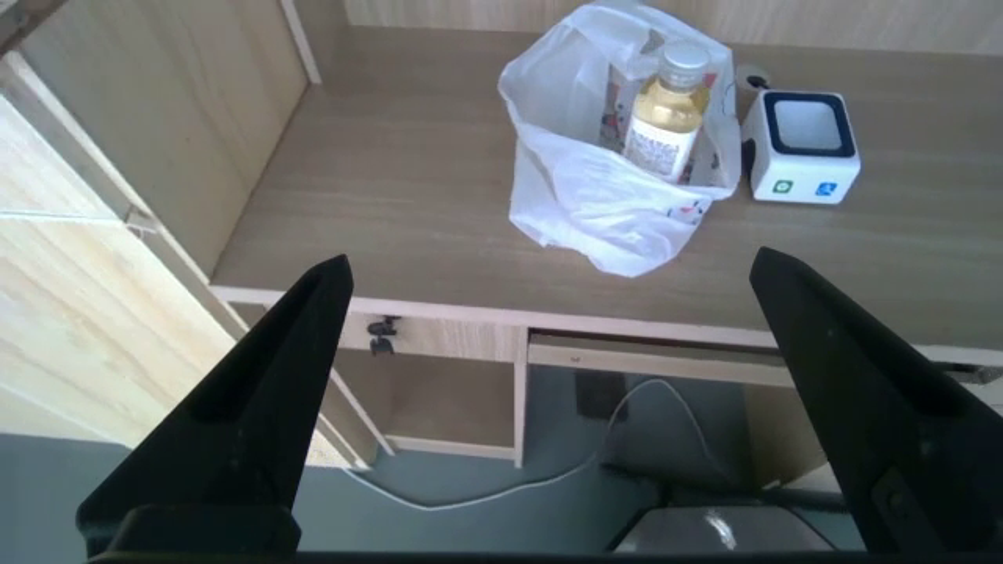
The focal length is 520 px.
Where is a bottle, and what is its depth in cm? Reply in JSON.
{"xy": [674, 96], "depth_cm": 42.7}
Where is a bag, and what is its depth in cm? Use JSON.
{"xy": [593, 206], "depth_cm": 46.1}
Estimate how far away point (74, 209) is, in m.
0.40
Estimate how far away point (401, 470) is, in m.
1.07
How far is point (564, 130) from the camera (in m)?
0.58
